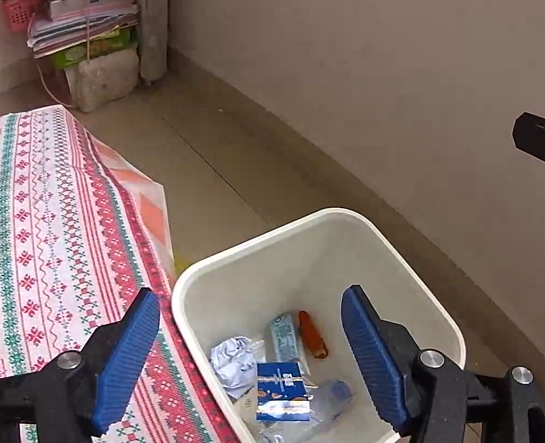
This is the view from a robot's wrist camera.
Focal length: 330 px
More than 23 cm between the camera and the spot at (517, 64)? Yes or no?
yes

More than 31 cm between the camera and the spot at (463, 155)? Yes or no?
yes

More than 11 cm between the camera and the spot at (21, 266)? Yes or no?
yes

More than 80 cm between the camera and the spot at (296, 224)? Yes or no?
no

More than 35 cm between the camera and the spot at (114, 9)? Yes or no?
yes

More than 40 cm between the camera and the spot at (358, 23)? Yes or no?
yes

